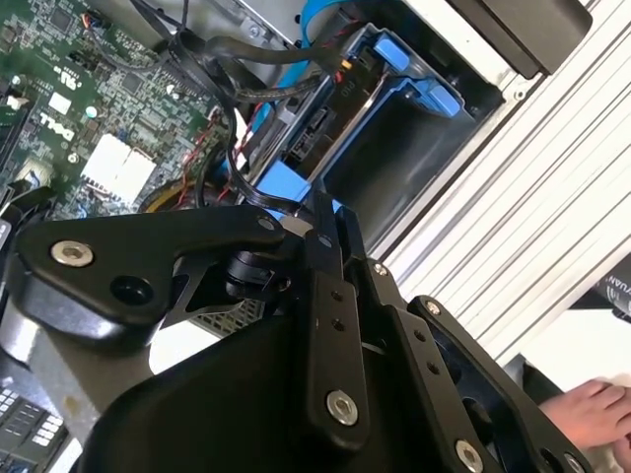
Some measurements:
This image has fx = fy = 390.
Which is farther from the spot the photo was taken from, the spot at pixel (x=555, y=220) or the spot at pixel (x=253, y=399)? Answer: spot at pixel (x=555, y=220)
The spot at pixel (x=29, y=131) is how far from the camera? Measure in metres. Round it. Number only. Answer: 0.30
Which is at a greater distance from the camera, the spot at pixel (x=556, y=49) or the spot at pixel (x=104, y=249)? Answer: spot at pixel (x=556, y=49)
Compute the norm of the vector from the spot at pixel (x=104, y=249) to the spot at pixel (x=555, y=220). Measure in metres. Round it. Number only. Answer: 0.39
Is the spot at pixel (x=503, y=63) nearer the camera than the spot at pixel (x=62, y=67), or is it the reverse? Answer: spot at pixel (x=503, y=63)
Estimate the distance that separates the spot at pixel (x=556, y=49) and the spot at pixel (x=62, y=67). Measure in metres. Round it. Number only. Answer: 0.32
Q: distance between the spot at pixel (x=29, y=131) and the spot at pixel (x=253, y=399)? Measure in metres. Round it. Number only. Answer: 0.34
